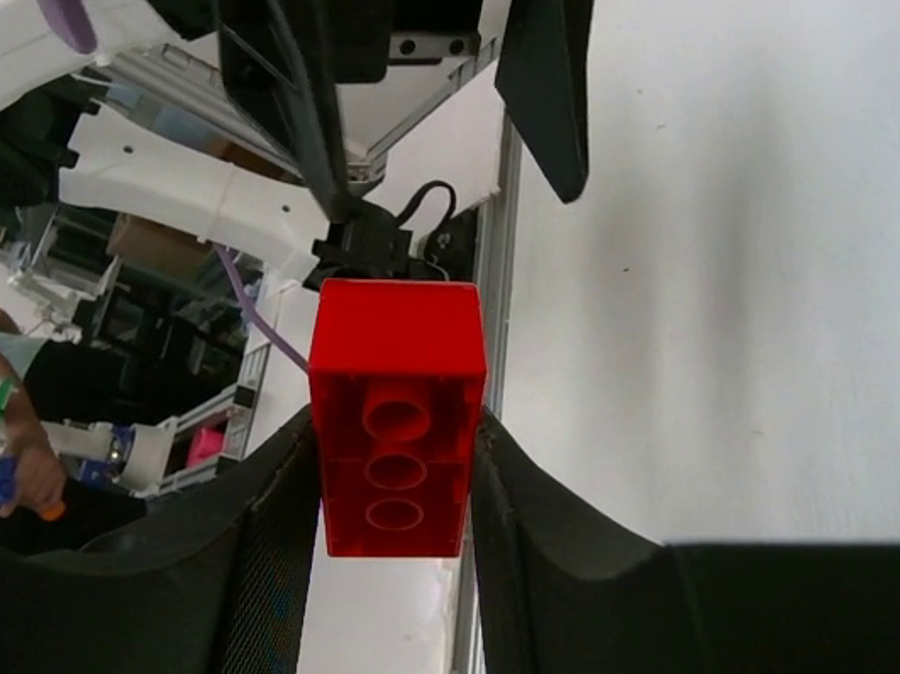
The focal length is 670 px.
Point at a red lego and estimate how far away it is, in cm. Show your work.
Location: (399, 361)
Opposite edges: (314, 418), (478, 418)
Apparent size = 478 - 314 = 164 px
Actual size ~ 3.0 cm
Distance from the camera = focal length * actual size / apparent size = 670 * 3.0 / 164 = 12.3 cm
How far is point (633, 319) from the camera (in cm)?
45.0
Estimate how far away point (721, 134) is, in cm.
44.3
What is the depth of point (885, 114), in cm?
35.5
